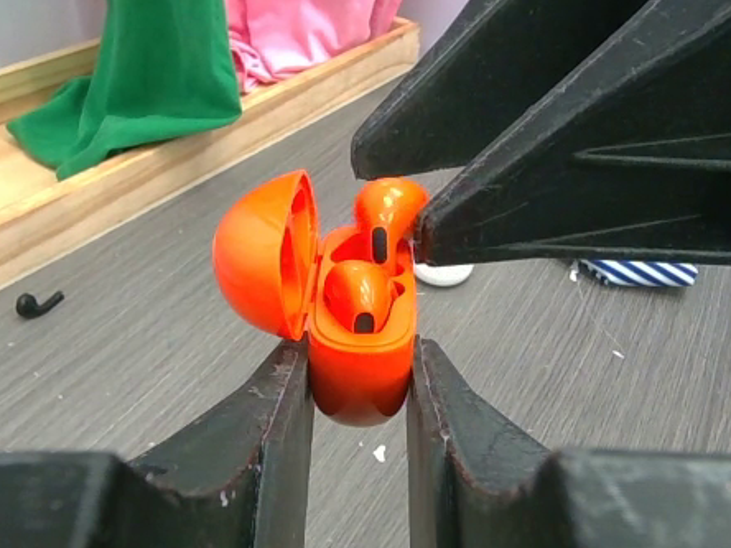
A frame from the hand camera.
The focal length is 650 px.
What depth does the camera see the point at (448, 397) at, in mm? 104 millimeters
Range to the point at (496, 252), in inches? 5.5 inches
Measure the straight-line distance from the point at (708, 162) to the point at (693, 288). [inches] 15.9 inches
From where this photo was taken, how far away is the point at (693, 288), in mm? 498 millimeters
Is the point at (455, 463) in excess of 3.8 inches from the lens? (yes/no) no
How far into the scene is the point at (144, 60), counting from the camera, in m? 0.552 meters
